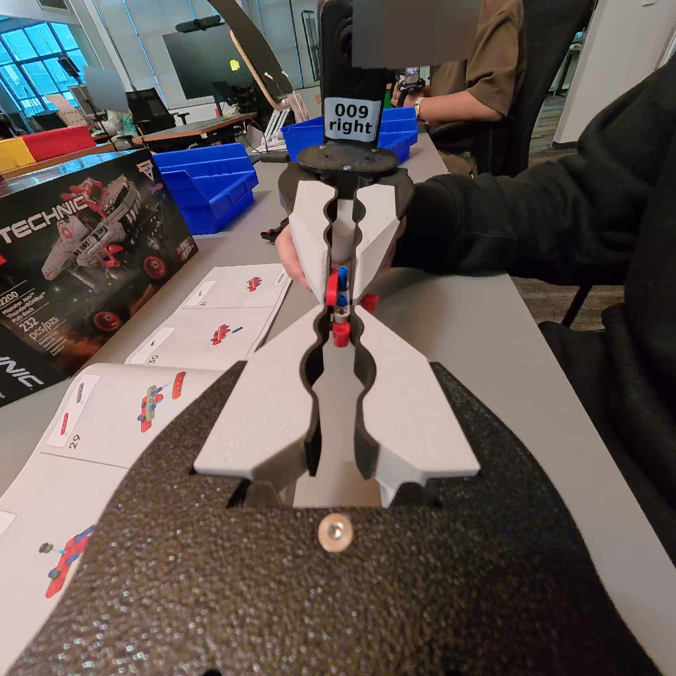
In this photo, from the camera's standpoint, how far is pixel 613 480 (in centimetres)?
15.1

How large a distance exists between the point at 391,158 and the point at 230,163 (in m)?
0.523

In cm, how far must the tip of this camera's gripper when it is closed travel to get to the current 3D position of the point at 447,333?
13.5

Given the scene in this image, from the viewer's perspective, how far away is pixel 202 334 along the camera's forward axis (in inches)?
11.31

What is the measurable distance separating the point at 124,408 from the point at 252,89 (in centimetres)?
482.4

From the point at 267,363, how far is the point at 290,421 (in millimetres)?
27

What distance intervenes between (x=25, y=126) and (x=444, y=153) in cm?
671.0

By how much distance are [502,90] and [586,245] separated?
83.1 centimetres

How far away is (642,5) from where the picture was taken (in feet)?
7.860

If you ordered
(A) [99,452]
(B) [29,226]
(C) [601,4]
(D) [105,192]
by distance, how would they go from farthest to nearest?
1. (C) [601,4]
2. (D) [105,192]
3. (B) [29,226]
4. (A) [99,452]

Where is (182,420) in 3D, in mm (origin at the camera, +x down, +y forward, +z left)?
(22, 75, 41)

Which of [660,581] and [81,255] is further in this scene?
[81,255]

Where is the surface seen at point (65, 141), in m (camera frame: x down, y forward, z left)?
(-1.089, 1.574, 1.513)

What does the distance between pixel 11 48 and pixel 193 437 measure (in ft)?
28.032

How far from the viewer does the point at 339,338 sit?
12.8 cm

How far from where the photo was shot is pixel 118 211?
0.318 meters

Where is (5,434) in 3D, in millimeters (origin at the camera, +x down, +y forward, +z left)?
(78, 228, 267)

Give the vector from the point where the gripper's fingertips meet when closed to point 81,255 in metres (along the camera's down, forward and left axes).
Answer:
(-0.067, 0.125, 0.252)

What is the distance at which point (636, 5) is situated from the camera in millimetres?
2405

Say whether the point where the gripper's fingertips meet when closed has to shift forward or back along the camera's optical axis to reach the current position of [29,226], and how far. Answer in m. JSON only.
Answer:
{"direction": "forward", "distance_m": 0.085}

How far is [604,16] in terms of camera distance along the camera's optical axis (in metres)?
2.495

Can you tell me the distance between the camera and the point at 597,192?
0.856 ft

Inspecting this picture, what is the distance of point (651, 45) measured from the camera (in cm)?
250.5

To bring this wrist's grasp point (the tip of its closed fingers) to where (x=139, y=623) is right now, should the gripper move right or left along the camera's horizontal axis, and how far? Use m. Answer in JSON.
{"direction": "left", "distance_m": 0.028}

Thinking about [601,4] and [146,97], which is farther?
[146,97]

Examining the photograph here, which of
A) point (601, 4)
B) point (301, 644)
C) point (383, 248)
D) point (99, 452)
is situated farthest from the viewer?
point (601, 4)

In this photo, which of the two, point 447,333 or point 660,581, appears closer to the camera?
point 660,581
